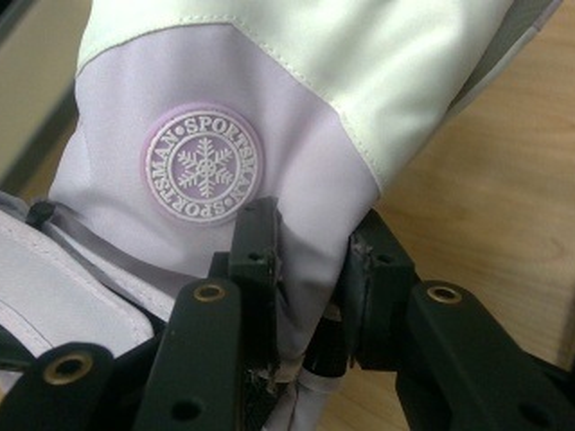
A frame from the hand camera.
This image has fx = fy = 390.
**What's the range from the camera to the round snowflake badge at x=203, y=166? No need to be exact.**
The camera is 3 in from the round snowflake badge at x=203, y=166.

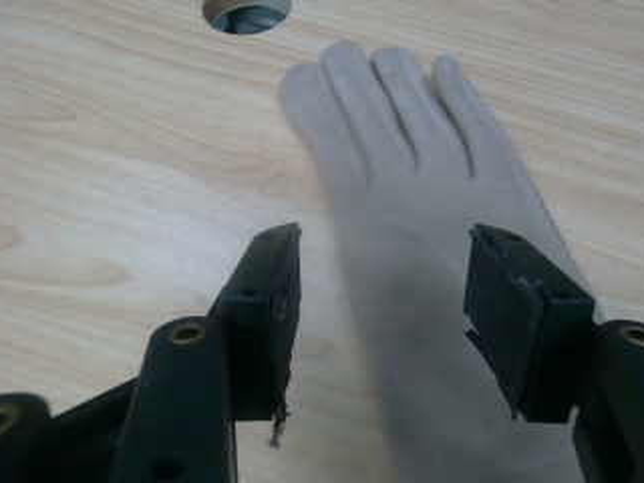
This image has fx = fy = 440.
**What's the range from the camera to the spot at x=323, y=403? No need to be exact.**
The camera is 6 in from the spot at x=323, y=403.

